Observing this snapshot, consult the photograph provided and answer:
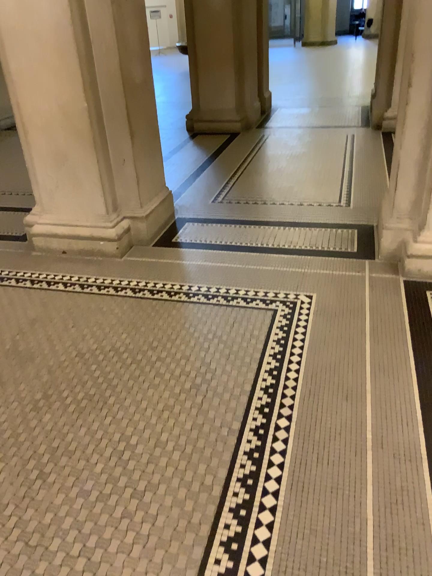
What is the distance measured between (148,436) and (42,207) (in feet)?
7.34

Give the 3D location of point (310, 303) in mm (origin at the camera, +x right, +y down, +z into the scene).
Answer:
(554, 128, 2775)

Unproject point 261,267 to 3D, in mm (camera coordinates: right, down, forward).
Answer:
(308, -94, 3201)

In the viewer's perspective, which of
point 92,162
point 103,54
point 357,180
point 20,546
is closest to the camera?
point 20,546

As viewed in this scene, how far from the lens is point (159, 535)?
1.60 meters

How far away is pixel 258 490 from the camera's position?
173 cm

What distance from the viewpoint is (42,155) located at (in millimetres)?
3359

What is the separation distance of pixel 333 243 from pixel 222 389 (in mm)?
1703

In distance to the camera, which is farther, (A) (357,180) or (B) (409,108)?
(A) (357,180)

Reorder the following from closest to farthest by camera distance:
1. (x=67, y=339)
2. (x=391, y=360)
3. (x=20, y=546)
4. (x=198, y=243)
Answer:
1. (x=20, y=546)
2. (x=391, y=360)
3. (x=67, y=339)
4. (x=198, y=243)

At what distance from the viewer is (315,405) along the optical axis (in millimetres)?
2072

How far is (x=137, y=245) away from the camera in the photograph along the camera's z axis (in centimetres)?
363

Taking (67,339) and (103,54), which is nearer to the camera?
(67,339)

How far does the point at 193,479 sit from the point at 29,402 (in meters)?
0.89

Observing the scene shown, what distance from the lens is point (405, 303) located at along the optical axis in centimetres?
275

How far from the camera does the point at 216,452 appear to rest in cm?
188

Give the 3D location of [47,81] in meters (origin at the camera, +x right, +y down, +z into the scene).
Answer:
(-1.08, -1.29, 3.08)

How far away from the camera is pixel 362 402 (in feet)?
6.78

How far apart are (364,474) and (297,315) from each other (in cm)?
107

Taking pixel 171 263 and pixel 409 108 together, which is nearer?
pixel 409 108

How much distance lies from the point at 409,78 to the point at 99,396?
2.40 m

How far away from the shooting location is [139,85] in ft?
10.9

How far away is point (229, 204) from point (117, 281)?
5.07ft
